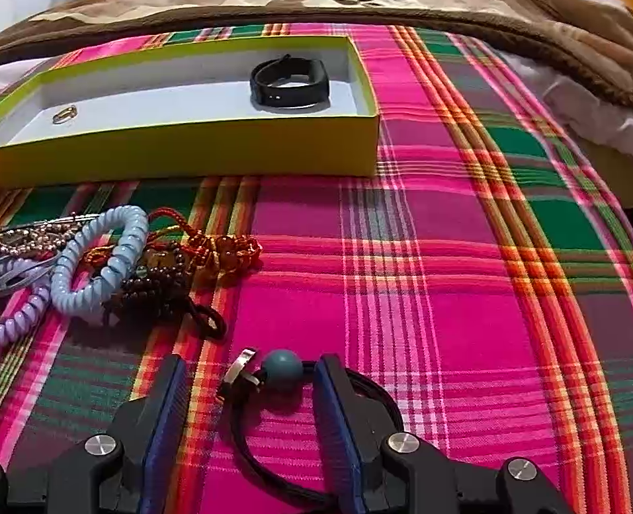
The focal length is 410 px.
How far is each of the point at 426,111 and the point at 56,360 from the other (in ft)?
0.842

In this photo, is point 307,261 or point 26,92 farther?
point 26,92

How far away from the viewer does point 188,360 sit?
0.422 ft

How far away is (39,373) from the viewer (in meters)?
0.119

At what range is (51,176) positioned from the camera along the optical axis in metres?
0.195

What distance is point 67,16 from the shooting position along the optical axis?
27.38 inches

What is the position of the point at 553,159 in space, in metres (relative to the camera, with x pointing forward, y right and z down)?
(0.225, 0.155, -0.061)

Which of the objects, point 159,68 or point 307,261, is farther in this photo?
point 159,68

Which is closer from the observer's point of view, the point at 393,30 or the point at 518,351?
the point at 518,351

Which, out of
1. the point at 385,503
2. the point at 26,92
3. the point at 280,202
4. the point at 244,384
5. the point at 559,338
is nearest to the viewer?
the point at 385,503

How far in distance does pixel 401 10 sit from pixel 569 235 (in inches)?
19.38

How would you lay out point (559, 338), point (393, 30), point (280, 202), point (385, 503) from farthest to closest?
point (393, 30) > point (280, 202) > point (559, 338) > point (385, 503)

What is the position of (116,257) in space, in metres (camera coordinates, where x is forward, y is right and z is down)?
(0.131, -0.070, 0.000)

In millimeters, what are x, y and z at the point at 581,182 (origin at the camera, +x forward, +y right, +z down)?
(210, 166, -45)

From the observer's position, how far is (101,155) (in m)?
0.187

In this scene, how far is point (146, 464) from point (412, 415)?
3.19 inches

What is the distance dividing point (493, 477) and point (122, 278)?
128mm

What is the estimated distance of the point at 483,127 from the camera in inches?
9.67

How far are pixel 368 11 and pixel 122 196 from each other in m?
0.503

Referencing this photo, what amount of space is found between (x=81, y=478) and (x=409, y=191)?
180 mm

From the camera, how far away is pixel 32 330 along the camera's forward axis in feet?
0.434

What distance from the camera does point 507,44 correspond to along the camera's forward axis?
507 millimetres

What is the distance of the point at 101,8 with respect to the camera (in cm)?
74.9
